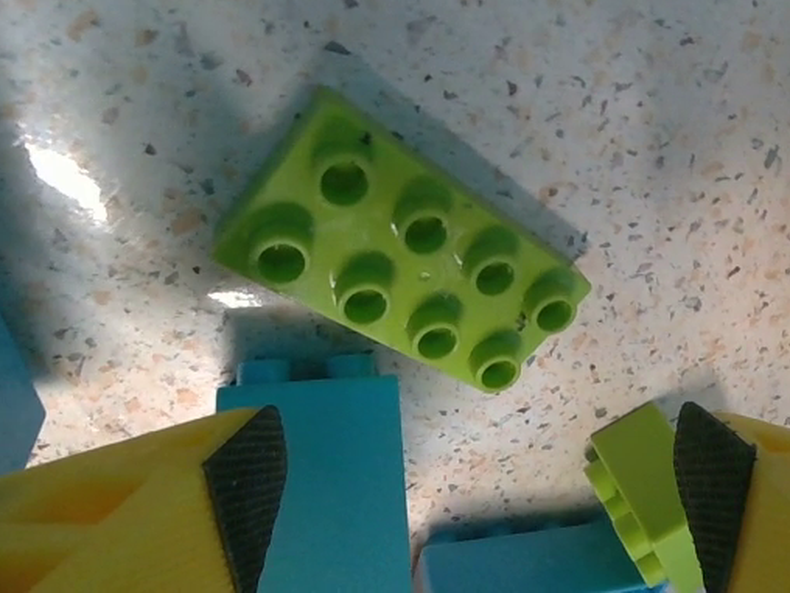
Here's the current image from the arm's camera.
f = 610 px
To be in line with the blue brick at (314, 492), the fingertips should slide 1.1 inches left.
